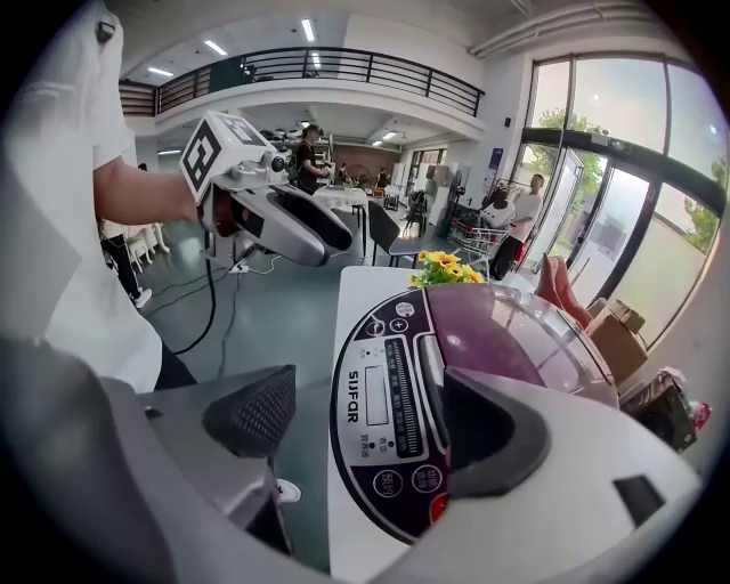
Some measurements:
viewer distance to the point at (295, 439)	0.76 m.
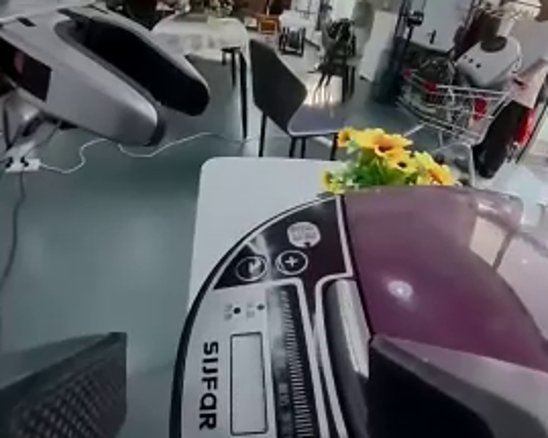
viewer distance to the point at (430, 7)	3.31 m.
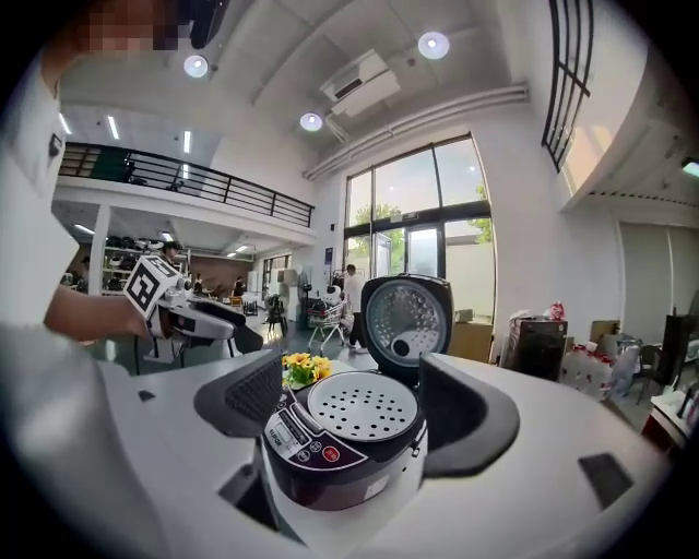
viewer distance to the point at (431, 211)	2.99 m.
